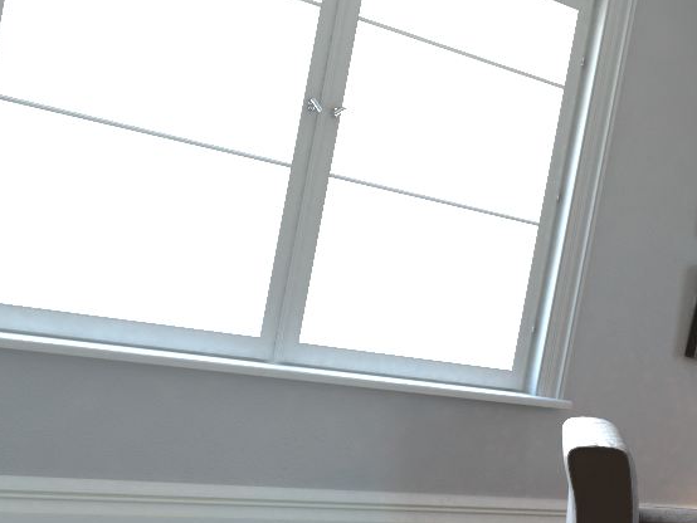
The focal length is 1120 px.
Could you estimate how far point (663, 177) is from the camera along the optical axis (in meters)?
4.70

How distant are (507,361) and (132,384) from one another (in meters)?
1.68

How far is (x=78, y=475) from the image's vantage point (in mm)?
3550

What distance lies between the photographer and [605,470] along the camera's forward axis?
3065 mm

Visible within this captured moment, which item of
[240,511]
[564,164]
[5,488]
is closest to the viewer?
[5,488]

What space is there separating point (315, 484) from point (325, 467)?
2.8 inches

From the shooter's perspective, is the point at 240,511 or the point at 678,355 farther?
the point at 678,355

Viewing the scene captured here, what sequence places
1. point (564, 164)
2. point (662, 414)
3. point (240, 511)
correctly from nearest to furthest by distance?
point (240, 511) → point (564, 164) → point (662, 414)

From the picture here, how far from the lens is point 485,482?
4361mm

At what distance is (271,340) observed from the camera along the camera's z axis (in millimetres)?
3880

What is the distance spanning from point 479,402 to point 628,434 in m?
0.84

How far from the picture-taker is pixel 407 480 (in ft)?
13.7

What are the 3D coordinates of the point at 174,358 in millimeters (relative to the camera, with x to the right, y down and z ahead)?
(-548, 310, 3599)

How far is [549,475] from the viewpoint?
14.9 feet

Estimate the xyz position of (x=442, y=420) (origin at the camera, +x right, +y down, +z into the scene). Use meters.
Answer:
(0.36, 0.61, 4.23)

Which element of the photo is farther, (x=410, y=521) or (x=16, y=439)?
(x=410, y=521)

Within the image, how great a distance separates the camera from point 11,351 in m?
3.42

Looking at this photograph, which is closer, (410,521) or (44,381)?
(44,381)

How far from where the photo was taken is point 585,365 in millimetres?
4574

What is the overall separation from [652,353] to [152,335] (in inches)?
88.3

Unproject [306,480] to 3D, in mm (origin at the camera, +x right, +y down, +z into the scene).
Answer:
(-147, 776, 3957)

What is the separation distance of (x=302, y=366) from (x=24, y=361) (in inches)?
38.1

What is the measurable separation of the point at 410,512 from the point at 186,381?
1.05m
